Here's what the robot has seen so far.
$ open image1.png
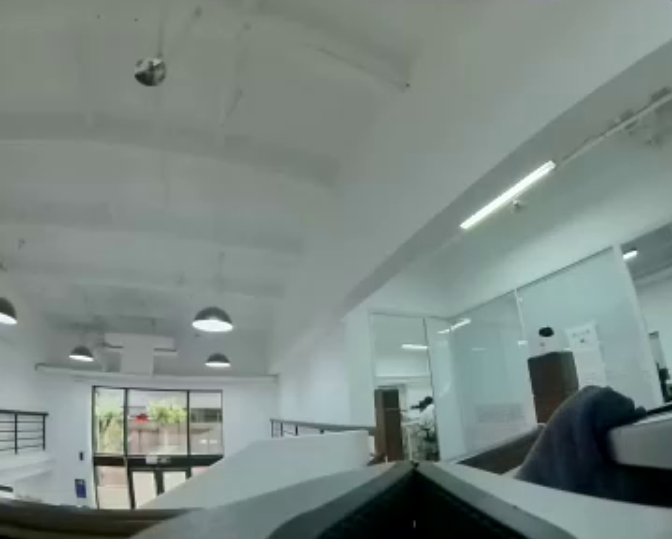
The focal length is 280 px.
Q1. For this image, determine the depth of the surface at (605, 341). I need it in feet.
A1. 5.8 ft

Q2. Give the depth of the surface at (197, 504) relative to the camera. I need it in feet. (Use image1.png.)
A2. 4.3 ft

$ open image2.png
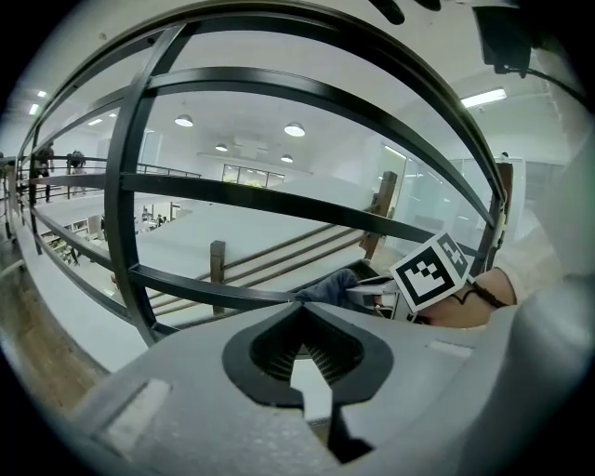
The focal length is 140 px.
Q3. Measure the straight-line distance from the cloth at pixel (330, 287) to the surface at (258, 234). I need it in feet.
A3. 4.9 ft

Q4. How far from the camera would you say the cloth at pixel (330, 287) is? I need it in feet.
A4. 0.8 ft

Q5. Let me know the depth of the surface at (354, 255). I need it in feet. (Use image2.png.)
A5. 6.1 ft

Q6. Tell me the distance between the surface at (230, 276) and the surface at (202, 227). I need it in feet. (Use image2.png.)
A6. 2.4 ft

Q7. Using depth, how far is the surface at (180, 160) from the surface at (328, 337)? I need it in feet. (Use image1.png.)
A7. 8.7 ft

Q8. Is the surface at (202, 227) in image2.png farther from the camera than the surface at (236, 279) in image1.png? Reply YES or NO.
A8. NO

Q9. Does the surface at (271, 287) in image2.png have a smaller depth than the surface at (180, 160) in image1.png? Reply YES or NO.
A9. YES

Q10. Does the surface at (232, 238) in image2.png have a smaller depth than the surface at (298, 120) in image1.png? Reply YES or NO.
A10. YES

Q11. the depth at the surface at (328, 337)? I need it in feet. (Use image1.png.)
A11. 11.9 ft

